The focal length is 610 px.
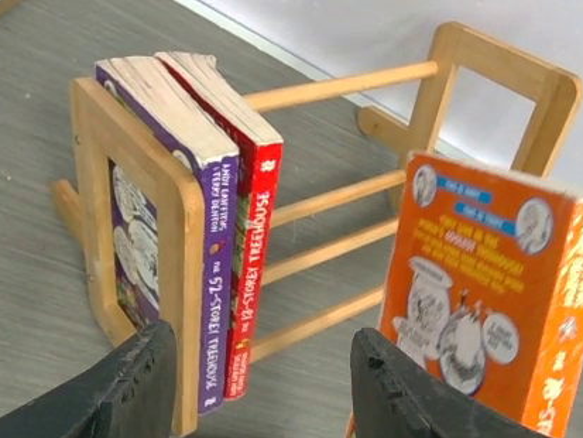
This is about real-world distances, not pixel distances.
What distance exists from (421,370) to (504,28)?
21.45 inches

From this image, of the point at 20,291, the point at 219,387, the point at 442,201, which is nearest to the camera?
the point at 442,201

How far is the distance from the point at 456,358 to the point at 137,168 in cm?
19.1

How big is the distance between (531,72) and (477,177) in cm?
25.4

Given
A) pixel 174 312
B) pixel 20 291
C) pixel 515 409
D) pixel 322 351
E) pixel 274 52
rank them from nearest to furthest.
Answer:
pixel 515 409, pixel 174 312, pixel 20 291, pixel 322 351, pixel 274 52

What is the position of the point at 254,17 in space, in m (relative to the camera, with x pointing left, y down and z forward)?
(0.038, -0.203, 0.635)

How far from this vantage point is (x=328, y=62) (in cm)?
67.8

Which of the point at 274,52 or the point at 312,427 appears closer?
the point at 312,427

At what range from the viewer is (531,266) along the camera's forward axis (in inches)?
10.11

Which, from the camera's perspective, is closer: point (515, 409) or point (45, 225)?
point (515, 409)

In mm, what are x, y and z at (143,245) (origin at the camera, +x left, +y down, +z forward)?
(94, 17, 382)

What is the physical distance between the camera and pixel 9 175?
1.576 ft

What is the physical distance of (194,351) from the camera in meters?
0.353

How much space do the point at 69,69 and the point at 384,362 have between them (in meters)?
0.489

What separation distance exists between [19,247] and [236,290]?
0.710 feet

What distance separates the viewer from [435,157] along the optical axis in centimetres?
32.5

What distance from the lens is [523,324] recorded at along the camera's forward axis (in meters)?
0.259

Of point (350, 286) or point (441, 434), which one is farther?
point (350, 286)

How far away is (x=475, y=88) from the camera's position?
0.674m

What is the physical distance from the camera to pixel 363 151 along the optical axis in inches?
26.80

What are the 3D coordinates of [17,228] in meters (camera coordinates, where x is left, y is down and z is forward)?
(0.217, 0.008, 0.475)

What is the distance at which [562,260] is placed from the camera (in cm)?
24.2

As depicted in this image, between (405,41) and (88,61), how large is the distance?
0.307m
